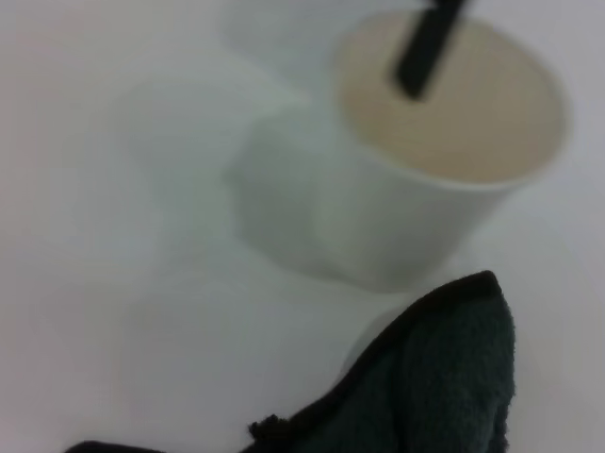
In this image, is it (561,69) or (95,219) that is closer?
(95,219)

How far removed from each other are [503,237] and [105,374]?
162 mm

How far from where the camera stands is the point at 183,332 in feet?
0.73

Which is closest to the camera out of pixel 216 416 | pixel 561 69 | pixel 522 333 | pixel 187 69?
pixel 216 416

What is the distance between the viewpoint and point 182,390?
211 mm

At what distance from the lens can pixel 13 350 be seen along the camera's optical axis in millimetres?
207

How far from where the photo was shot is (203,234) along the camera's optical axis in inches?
9.50

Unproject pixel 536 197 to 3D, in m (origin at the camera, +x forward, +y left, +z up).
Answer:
(0.283, -0.100, 0.013)

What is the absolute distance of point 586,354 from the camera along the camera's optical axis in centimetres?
24.6

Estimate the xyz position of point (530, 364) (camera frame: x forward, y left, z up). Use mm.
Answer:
(239, -82, -50)

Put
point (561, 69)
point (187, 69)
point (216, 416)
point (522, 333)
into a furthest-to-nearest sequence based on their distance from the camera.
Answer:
point (561, 69), point (187, 69), point (522, 333), point (216, 416)

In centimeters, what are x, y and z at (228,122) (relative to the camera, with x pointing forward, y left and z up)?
(27.2, 3.1, 4.4)

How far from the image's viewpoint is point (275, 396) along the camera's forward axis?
0.707ft

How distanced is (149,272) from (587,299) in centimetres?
16.8

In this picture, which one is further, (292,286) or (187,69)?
(187,69)

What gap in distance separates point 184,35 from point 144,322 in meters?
0.14

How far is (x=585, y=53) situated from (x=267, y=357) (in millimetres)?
241

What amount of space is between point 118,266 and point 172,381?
46 mm

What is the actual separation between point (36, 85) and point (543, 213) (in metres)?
0.22

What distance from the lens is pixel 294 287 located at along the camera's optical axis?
237 mm

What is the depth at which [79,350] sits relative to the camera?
0.694ft

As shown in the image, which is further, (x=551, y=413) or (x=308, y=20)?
(x=308, y=20)

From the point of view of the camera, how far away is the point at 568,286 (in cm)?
26.1
